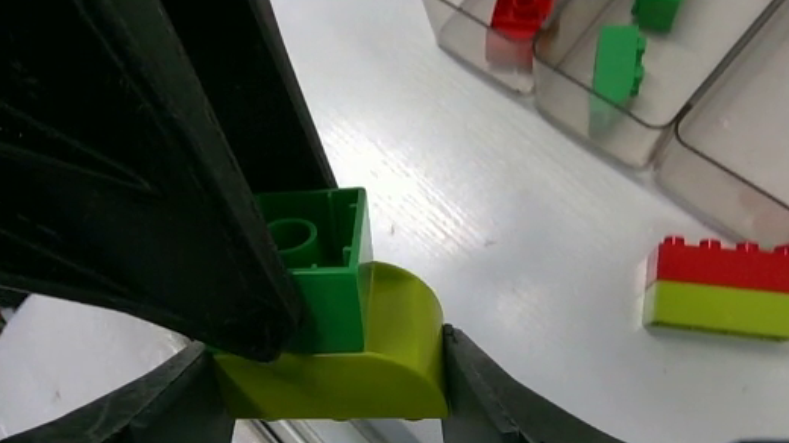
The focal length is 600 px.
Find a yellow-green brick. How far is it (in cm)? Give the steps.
Position in the image: (770, 314)
Opposite edges: (724, 332), (729, 287)
Size in pixels = √((729 - 724)² + (332 - 287)²) = 45 px
Real size ≈ 2.1 cm
Distance = focal length · real size / size in pixels = 600 · 2.1 / 45 = 28.0 cm
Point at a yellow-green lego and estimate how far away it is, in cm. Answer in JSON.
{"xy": [396, 378], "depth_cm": 11.9}
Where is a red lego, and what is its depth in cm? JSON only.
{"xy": [744, 267], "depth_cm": 27.5}
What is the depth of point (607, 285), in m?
0.319
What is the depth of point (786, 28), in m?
0.317
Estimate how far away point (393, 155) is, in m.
0.369
